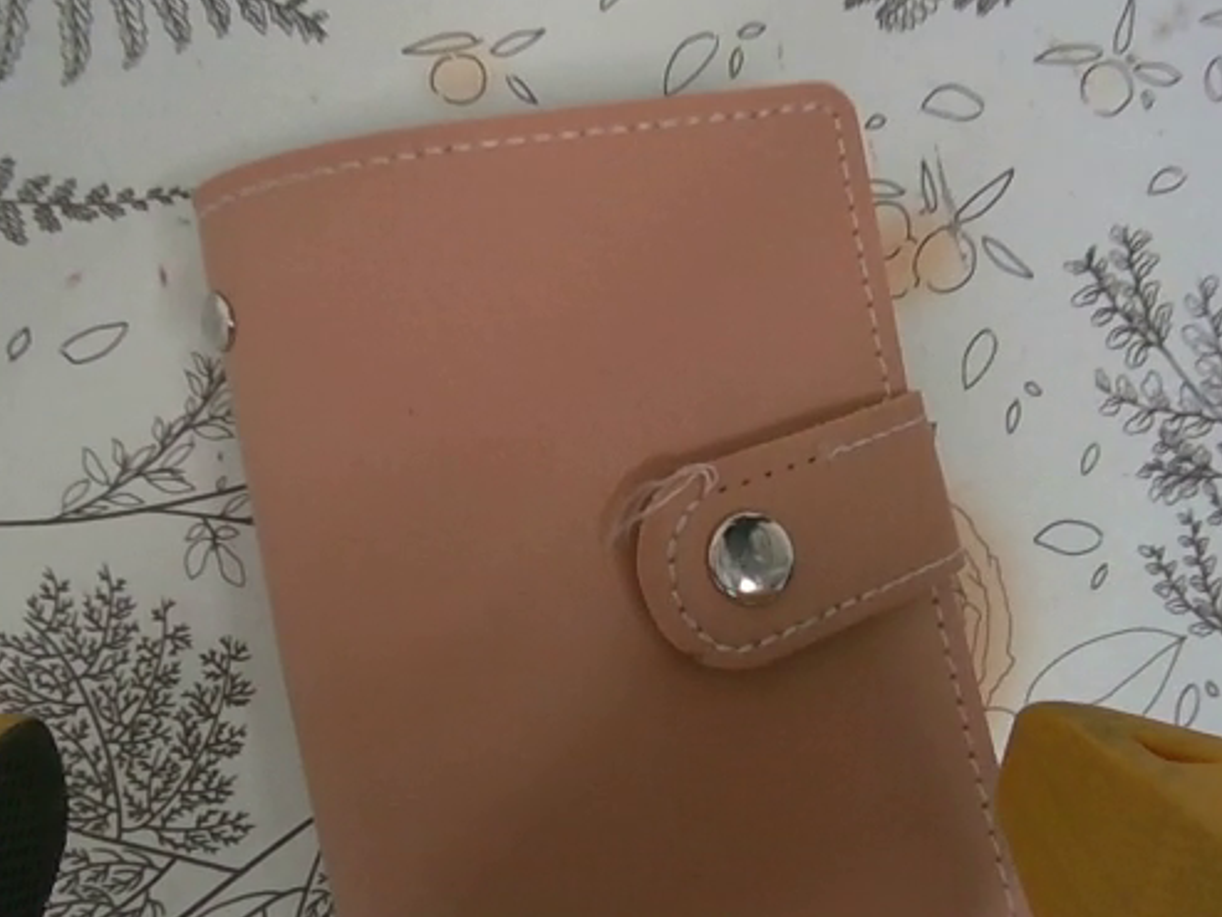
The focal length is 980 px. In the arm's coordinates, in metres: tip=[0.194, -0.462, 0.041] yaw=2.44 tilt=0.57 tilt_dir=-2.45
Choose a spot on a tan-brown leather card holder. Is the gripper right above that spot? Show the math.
Tan-brown leather card holder: pixel (549, 353)
Where the gripper would land: (514, 731)
Gap right in the picture ≈ 0.004 m
Gap up in the picture ≈ 0.042 m
Picture right, in the arm's axes = (cos(yaw), sin(yaw)) = (cos(2.44), sin(2.44)) = (-0.764, 0.645)
Picture up, in the arm's axes = (-sin(yaw), cos(yaw)) = (-0.645, -0.764)
Move = gap right × picture right + gap up × picture up = 0.004 × (-0.764, 0.645) + 0.042 × (-0.645, -0.764) = (-0.030, -0.030) m
New position = tip + move = (0.194, -0.462) + (-0.030, -0.030) = (0.164, -0.492) m
Length of the move = √((-0.030)² + (-0.030)²) = 0.042 m
Lined up (within 0.02 m)? 0.042 ≥ 0.02, so no
